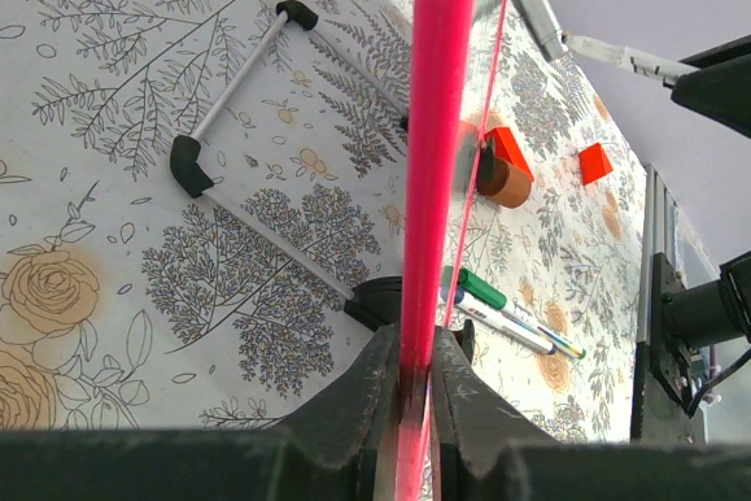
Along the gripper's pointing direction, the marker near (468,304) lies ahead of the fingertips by 117 millimeters.
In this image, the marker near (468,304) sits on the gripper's right.
